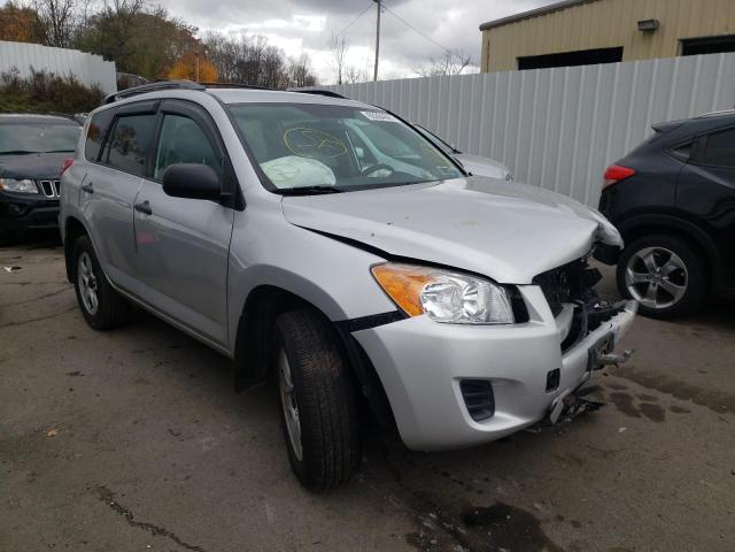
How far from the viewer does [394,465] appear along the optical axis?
280 centimetres

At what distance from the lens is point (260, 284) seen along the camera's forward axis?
101 inches

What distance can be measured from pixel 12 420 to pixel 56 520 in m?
1.11

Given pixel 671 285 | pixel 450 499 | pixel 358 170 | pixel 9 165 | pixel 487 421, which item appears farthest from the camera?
pixel 9 165

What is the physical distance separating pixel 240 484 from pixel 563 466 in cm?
149

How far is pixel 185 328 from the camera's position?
337 cm

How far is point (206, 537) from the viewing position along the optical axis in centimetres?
234

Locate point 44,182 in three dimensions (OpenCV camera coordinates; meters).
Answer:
(-4.18, -1.21, 7.71)

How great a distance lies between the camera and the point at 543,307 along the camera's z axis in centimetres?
220

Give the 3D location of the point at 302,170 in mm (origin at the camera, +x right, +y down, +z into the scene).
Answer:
(-322, -522, 2963)

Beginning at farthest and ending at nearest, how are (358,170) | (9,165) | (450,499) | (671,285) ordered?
1. (9,165)
2. (671,285)
3. (358,170)
4. (450,499)

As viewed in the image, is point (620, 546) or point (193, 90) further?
point (193, 90)

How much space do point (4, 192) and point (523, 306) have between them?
295 inches

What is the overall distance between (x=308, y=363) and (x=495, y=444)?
3.87 feet

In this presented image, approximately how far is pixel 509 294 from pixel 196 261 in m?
1.65

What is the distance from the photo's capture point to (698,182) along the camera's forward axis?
4.50 metres

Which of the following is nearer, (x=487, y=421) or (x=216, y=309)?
(x=487, y=421)

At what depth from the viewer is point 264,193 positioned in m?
2.73

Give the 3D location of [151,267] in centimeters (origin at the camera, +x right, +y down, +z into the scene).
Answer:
(-129, -5, 355)

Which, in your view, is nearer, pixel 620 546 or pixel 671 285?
pixel 620 546

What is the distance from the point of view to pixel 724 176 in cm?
439

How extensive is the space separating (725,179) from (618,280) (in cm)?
111

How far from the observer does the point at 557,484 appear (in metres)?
2.65
